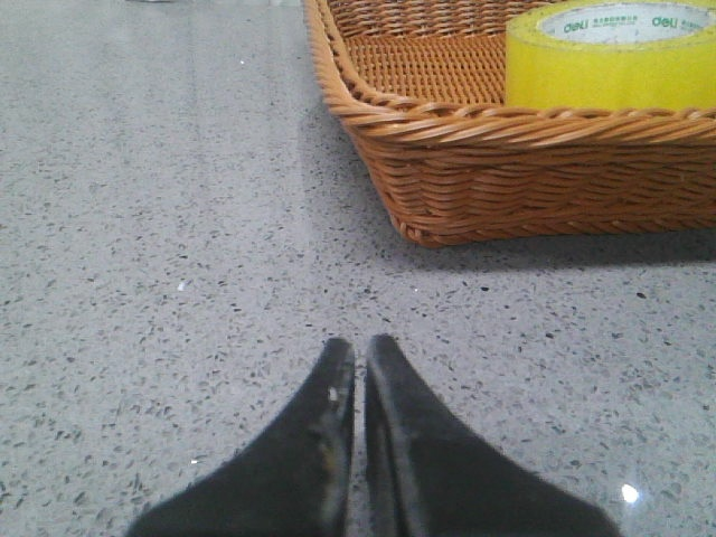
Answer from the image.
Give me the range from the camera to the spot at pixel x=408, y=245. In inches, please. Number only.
9.1

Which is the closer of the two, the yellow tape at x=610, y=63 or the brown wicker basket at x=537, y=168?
brown wicker basket

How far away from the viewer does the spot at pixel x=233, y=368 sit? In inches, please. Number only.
6.8

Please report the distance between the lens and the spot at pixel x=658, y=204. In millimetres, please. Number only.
221

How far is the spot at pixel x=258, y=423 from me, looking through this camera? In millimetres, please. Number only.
156

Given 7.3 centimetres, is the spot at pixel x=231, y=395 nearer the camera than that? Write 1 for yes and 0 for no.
0

